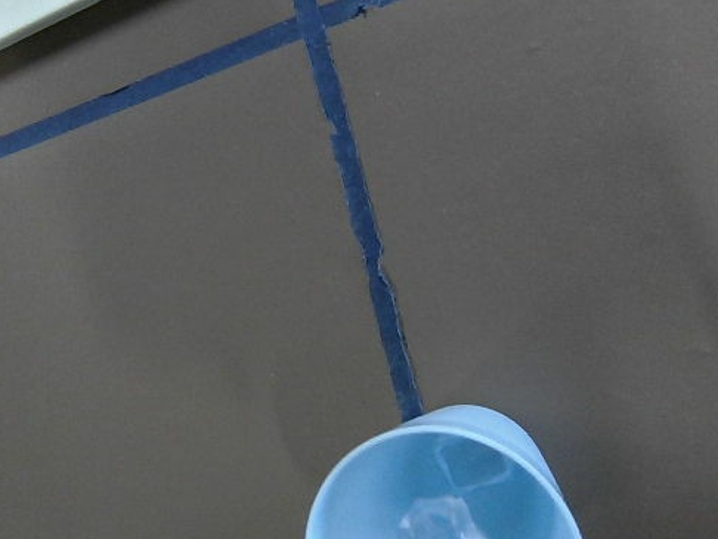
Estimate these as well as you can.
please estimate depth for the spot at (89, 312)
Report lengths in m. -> approximately 0.310 m
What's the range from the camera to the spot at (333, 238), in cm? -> approximately 27.9 cm
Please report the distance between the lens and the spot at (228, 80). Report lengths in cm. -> approximately 29.0 cm
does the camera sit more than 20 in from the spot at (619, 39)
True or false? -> false
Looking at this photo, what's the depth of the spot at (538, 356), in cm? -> approximately 25.8 cm
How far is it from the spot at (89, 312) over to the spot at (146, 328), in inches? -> approximately 1.2 in
